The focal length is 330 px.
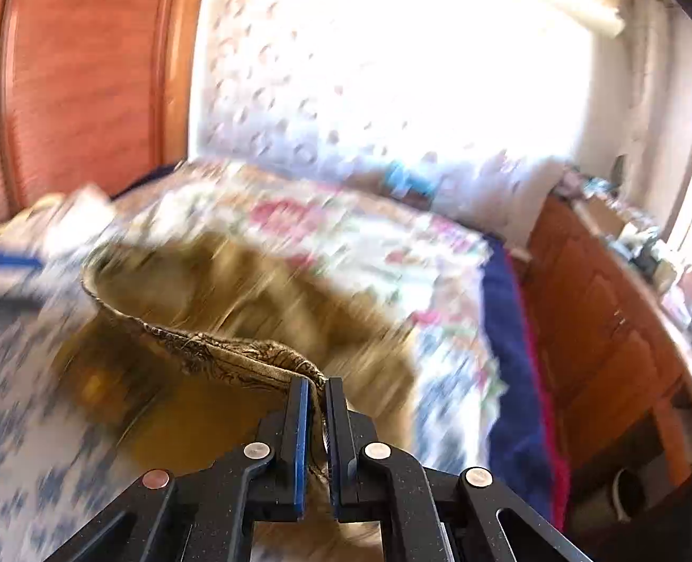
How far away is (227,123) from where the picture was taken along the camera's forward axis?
193.1 centimetres

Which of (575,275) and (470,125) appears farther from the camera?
(470,125)

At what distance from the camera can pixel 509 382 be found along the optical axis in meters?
0.683

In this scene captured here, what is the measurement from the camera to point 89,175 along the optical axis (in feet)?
2.638

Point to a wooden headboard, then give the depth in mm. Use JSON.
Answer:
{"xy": [79, 76], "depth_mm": 594}

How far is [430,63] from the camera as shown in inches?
61.24

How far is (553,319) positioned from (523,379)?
102.6 cm

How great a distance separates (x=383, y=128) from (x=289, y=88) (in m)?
0.634

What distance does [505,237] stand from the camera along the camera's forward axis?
2055 millimetres

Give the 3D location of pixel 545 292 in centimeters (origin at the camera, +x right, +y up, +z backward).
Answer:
(114.9, -4.6, -163.2)

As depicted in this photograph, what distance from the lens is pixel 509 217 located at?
6.507 feet

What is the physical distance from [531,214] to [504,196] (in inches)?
9.57

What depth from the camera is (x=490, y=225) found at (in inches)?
80.01

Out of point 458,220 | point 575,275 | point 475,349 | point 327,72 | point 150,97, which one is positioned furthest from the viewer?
point 458,220

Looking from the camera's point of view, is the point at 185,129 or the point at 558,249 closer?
the point at 558,249

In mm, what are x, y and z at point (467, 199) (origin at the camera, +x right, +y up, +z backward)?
(786, 531, -1977)

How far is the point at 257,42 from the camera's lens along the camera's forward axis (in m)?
1.597

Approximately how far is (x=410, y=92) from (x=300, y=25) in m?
0.782
